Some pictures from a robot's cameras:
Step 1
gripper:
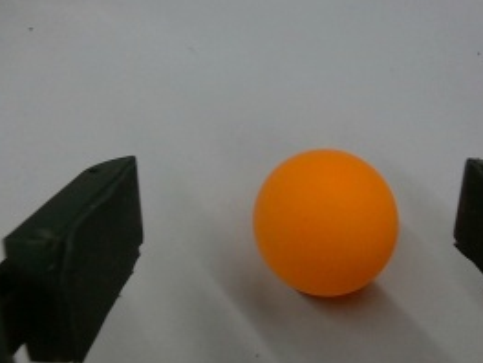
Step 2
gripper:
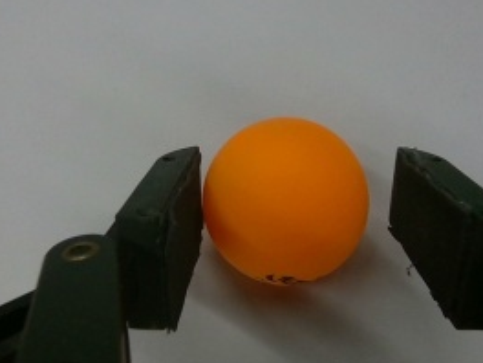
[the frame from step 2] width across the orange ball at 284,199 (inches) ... 1.3
